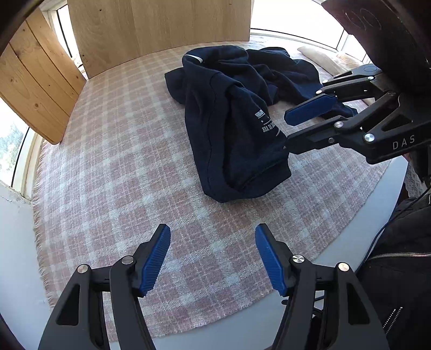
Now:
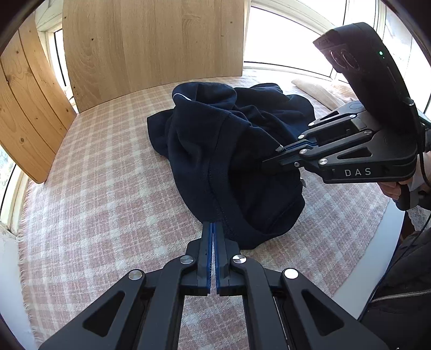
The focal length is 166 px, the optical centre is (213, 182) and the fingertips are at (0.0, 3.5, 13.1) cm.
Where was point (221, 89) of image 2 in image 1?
[233, 50]
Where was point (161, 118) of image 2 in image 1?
[179, 73]
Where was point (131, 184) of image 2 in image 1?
[155, 128]
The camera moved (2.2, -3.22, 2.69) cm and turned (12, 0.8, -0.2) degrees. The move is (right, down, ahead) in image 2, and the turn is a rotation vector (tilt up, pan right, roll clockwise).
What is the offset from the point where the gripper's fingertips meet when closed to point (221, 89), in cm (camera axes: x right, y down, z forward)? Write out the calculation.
In image 1: (233, 50)
Lens distortion: too large to triangulate
Depth by eye ≈ 20.3 cm
Right of the camera ≈ 1.2 cm
Down from the camera ≈ -12.9 cm
Offset = (right, down, depth) − fingertips = (1.2, -12.9, 20.3) − (0.0, 3.5, 13.1) = (1.2, -16.4, 7.2) cm
Between the fingers? no
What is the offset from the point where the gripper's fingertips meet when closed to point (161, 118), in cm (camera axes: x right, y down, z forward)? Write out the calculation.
In image 1: (179, 73)
Lens distortion: significant, but it mostly cancels in the depth
With the camera's turn undone = (179, 73) rotated by (-12, -0.8, 0.2) degrees = (180, 117)
Shift in x = 180 − 161 = 19 px
Pixels from centre = 180 − 213 = -33 px
Depth = (focal length × move right − pixels from centre × move ahead) / shift = (166 × 2.2 − (-33) × 2.69) / 19 = (365.2 − (-88.77)) / 19 = 453.97 / 19 = 23.9 cm
Right of the camera ≈ -8.1 cm
Down from the camera ≈ -10.2 cm
Offset = (right, down, depth) − fingertips = (-8.1, -10.2, 23.9) − (0.0, 3.5, 13.1) = (-8.1, -13.7, 10.8) cm
Between the fingers? no
